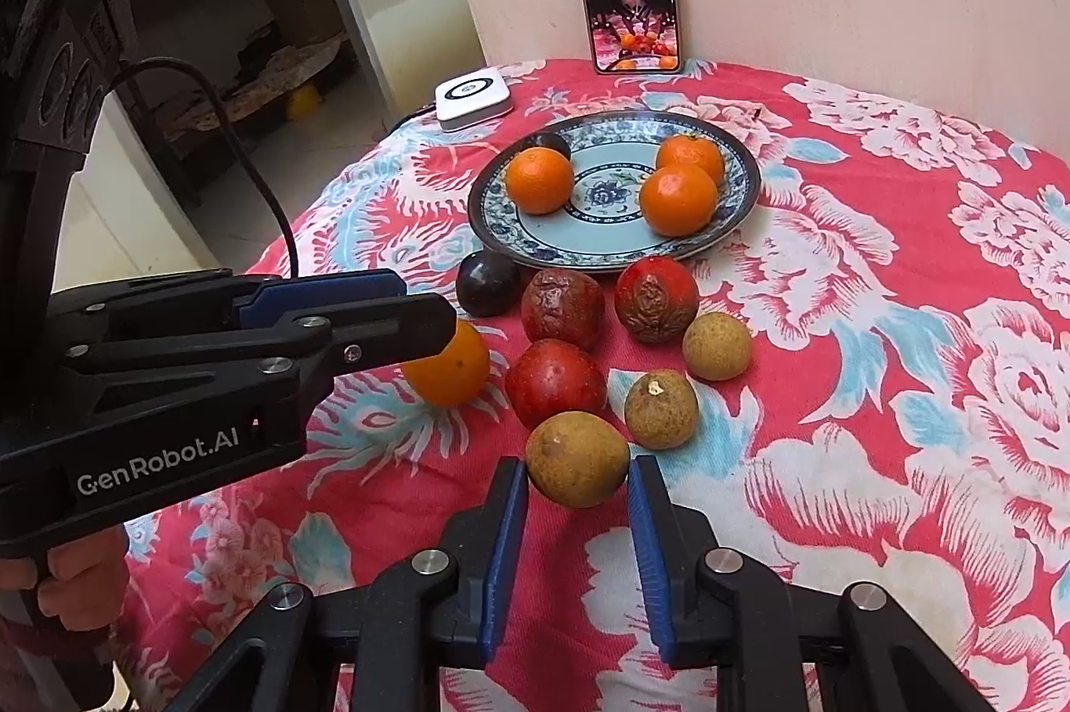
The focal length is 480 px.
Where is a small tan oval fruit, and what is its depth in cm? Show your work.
Position in the image: (576, 454)
Edge pixels: (540, 423), (611, 493)
Size in pixels = √((611 - 540)² + (493 - 423)²) = 100 px
Physical size ≈ 2.5 cm
Depth = focal length · physical size / size in pixels = 480 · 2.5 / 100 = 12.0 cm
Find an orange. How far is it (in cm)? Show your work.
Position in the image: (446, 380)
Edge pixels: (419, 396), (485, 344)
Size in pixels = √((485 - 419)² + (396 - 344)²) = 84 px
Physical size ≈ 3.0 cm
Depth = focal length · physical size / size in pixels = 480 · 3.0 / 84 = 17.1 cm
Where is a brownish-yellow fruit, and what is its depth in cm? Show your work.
Position in the image: (663, 412)
Edge pixels: (661, 370), (661, 449)
Size in pixels = 449 - 370 = 79 px
Physical size ≈ 2.4 cm
Depth = focal length · physical size / size in pixels = 480 · 2.4 / 79 = 14.6 cm
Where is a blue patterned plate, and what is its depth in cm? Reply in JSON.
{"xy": [598, 231], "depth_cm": 22.3}
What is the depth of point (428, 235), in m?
0.251
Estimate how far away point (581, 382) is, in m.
0.146
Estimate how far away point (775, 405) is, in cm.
15.5
